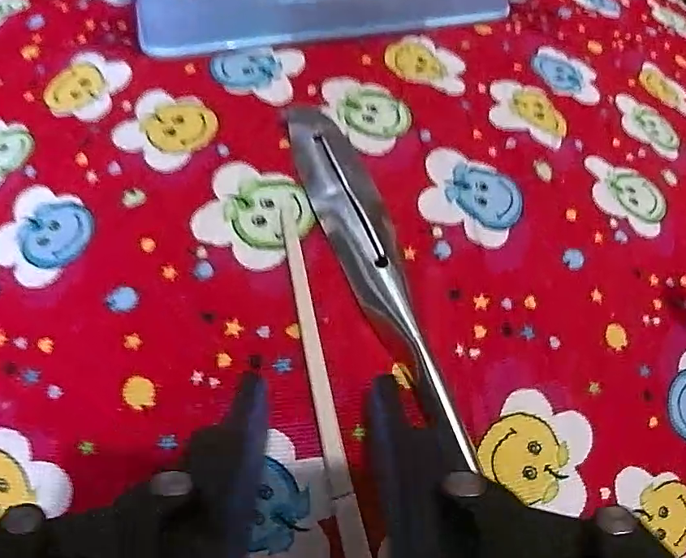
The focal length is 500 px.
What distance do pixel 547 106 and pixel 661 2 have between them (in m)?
0.228

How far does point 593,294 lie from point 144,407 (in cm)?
14.4

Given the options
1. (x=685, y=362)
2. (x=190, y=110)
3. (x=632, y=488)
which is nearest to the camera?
(x=632, y=488)

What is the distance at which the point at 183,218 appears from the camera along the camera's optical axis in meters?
0.154

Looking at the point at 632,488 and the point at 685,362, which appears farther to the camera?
the point at 685,362

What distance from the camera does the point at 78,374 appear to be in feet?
0.412

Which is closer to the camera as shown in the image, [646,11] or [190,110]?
[190,110]

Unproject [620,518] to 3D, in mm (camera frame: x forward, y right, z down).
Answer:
(66, 45, 39)

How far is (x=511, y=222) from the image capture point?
165mm

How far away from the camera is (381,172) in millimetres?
169

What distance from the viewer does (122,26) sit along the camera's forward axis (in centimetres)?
20.1

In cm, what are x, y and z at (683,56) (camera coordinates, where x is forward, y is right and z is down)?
(25.0, 22.7, -14.2)

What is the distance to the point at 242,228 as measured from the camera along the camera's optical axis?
15.4cm

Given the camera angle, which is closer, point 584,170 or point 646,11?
point 584,170

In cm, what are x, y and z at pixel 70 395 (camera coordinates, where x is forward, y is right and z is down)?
(12.2, -7.5, 3.3)

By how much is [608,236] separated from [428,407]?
9.8 cm

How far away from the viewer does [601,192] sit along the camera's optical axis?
17.8 cm

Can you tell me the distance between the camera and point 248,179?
0.163 metres

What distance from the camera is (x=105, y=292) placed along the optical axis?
5.45 inches

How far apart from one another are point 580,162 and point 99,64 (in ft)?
0.684

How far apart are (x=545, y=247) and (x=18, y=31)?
0.266 m

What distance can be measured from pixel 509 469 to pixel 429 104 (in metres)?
0.138

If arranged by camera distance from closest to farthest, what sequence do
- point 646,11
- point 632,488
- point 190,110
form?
point 632,488, point 190,110, point 646,11
